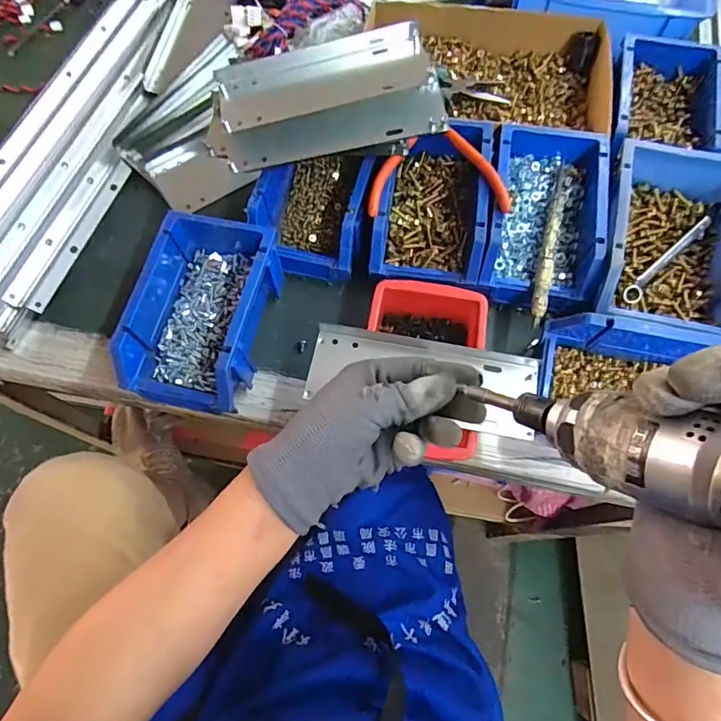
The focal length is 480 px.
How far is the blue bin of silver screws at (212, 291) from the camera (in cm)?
42.8
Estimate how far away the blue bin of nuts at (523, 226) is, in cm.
45.7
